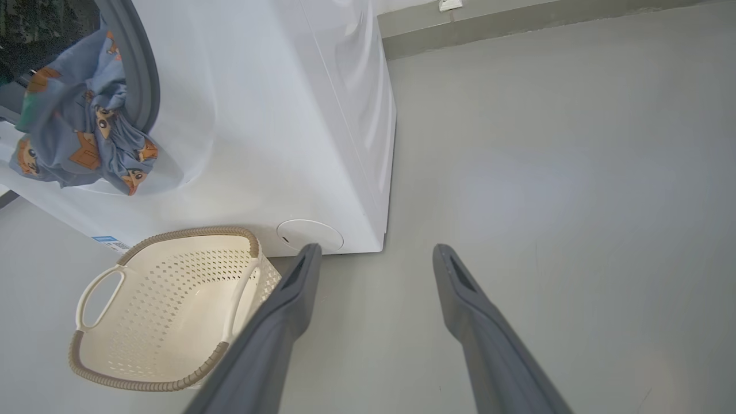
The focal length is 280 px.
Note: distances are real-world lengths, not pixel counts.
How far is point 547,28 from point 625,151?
0.49 meters

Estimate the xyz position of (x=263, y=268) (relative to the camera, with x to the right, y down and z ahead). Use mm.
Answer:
(-141, 84, 382)

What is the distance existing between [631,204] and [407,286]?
0.33 m

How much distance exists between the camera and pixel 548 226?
403mm

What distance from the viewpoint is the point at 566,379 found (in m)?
0.28

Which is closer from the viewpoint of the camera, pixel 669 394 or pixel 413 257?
pixel 669 394

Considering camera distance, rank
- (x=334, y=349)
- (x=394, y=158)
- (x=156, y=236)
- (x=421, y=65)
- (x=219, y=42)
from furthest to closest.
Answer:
(x=421, y=65), (x=394, y=158), (x=156, y=236), (x=334, y=349), (x=219, y=42)

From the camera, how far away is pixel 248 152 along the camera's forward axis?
308mm

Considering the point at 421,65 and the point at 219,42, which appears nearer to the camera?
the point at 219,42

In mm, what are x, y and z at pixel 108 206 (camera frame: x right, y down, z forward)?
(-407, 1, 430)

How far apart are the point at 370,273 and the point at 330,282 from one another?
0.07 metres

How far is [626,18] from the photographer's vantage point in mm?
695

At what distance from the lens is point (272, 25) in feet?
0.69

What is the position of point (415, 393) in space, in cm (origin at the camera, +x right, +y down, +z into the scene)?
(5.4, 21.2, 31.8)

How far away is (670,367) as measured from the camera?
0.862 feet

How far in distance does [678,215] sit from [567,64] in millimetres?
462

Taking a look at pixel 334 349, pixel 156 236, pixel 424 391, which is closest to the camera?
pixel 424 391

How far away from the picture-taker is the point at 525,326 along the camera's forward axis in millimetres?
328

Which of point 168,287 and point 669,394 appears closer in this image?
point 669,394

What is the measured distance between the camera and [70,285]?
64.3 cm

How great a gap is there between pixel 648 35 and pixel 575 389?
32.59 inches

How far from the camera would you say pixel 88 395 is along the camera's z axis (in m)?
0.44

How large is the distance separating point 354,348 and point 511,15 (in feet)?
2.82
